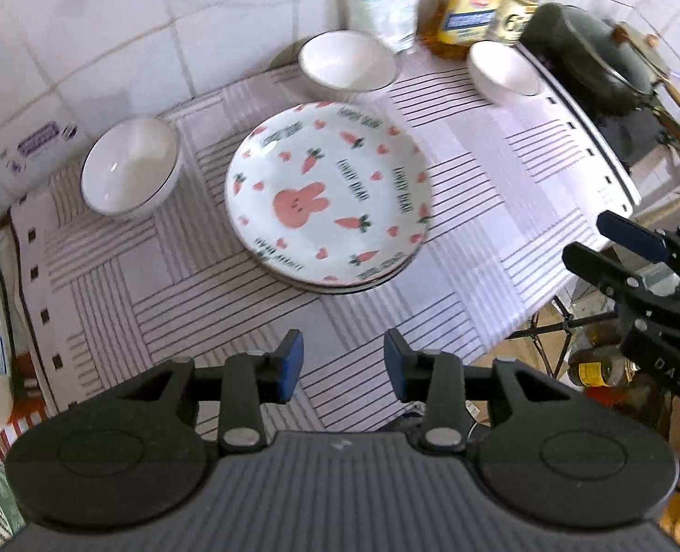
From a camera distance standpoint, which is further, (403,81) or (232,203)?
(403,81)

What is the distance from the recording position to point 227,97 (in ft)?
1.292

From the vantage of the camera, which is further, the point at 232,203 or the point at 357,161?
the point at 357,161

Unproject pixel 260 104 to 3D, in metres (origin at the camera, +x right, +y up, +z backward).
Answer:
(-0.103, 0.220, -0.397)

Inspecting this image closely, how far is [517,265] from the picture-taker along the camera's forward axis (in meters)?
0.387

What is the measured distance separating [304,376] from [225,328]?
94 mm

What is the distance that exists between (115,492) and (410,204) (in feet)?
1.120

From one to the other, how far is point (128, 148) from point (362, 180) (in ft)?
0.906

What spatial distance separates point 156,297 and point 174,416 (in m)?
0.310

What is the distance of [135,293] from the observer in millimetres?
328

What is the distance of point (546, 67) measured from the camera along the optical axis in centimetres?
53.8

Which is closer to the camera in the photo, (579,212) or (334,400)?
(334,400)

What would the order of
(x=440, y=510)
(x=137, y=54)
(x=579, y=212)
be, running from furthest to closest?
(x=579, y=212) > (x=137, y=54) > (x=440, y=510)

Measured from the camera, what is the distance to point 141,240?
342 mm

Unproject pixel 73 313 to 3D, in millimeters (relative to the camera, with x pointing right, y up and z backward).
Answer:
(-309, -47, -311)

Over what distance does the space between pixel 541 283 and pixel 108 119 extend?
0.598 meters

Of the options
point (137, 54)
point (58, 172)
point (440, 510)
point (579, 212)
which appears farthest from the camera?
point (579, 212)

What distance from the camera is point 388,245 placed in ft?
1.091

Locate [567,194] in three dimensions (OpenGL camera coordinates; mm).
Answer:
(341, 119, -425)

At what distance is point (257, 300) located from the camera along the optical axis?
1.125 ft

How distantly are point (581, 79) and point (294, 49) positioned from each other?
1.792ft

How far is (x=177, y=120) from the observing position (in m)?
0.379

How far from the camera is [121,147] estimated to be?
32.1cm
